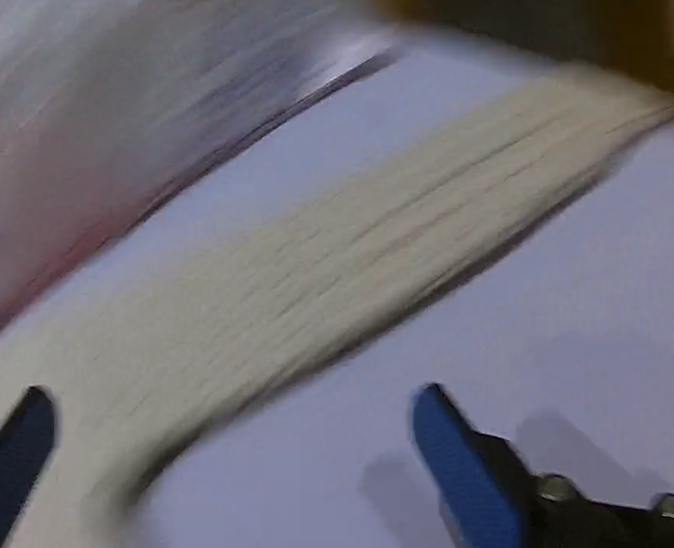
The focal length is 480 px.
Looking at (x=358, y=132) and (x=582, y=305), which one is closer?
(x=582, y=305)

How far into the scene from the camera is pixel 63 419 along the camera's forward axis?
9.96 inches

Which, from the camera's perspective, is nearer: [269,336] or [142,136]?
[269,336]

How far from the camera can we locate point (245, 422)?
207 millimetres

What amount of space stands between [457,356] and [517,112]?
6.54 inches

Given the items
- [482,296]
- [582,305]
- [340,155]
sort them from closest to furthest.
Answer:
[582,305] < [482,296] < [340,155]

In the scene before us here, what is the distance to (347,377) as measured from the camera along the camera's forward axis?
0.667ft

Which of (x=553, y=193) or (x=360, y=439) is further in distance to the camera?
(x=553, y=193)

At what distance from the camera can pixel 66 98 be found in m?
0.284

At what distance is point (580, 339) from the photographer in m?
0.169

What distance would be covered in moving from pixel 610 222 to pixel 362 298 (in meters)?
0.126

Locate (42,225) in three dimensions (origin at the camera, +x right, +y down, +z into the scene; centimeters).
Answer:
(-23.1, -3.9, 32.5)

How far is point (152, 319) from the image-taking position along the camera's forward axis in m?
0.282

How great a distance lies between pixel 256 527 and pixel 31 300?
31.8cm

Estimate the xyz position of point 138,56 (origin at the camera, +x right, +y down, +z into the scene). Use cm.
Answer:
(-13.6, -15.8, 29.4)

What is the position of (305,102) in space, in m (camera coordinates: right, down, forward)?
(-0.022, -0.140, 0.374)

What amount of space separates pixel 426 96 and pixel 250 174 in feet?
0.467

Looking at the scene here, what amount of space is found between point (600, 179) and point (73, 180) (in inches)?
13.86

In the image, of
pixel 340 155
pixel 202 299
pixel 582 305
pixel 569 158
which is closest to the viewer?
pixel 582 305

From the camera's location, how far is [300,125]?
36.4cm

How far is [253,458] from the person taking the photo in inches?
7.58

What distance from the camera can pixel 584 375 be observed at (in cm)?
15.9

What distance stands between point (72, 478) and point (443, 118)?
1.028ft
